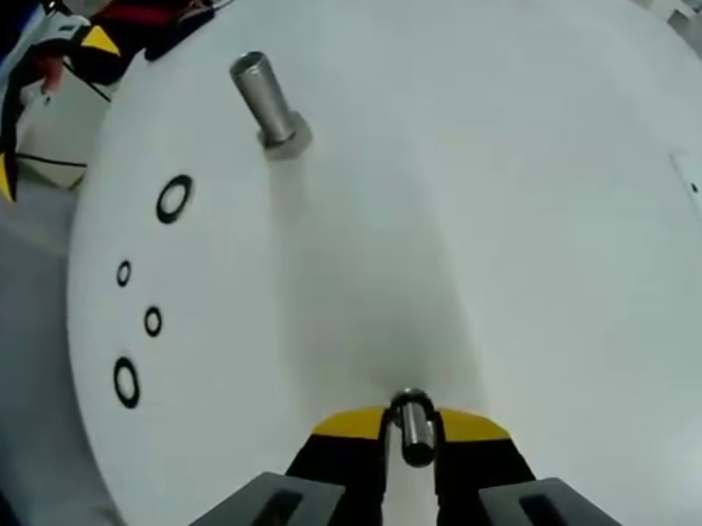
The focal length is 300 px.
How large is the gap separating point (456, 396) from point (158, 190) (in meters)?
0.233

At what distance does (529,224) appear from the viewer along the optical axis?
13.5 centimetres

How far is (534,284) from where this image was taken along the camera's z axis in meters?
0.126

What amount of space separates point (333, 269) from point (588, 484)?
189mm

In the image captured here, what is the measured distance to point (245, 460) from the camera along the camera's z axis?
0.126m

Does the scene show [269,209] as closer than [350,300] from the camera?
No

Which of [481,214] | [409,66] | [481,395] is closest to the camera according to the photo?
[481,395]

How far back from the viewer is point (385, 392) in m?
0.125

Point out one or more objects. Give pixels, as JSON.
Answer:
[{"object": "small bolt", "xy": [413, 427]}]

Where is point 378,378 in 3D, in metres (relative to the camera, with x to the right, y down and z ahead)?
(0.011, 0.052, 0.128)

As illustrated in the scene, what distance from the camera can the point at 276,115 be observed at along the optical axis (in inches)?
5.48

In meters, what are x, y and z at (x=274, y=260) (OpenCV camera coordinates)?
(-0.040, -0.001, 0.151)

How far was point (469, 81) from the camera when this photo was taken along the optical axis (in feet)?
0.547

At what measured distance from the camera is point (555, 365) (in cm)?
11.4

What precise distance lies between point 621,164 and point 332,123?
0.201 metres

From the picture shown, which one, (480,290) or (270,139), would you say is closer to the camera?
(480,290)

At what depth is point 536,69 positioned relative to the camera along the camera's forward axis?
0.542 ft

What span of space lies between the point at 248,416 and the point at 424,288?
11.1 centimetres
